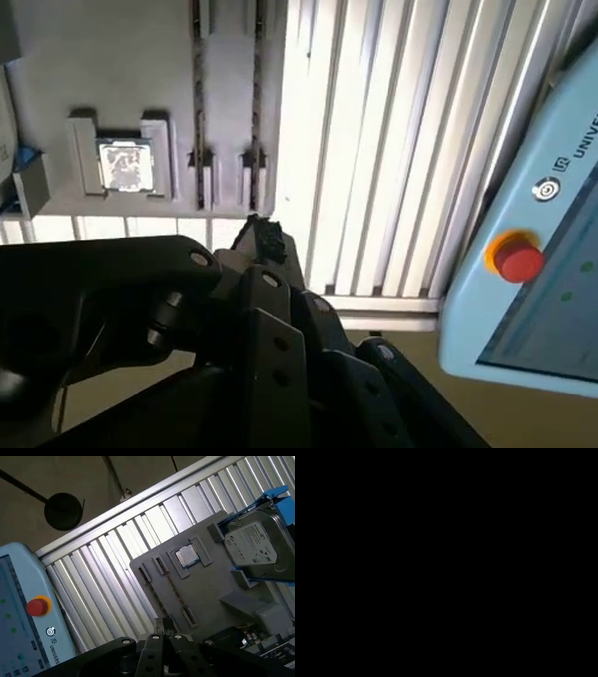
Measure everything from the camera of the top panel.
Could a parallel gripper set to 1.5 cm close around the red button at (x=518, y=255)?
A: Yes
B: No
B

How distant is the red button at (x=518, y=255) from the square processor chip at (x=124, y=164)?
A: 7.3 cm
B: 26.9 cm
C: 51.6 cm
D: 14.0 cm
B

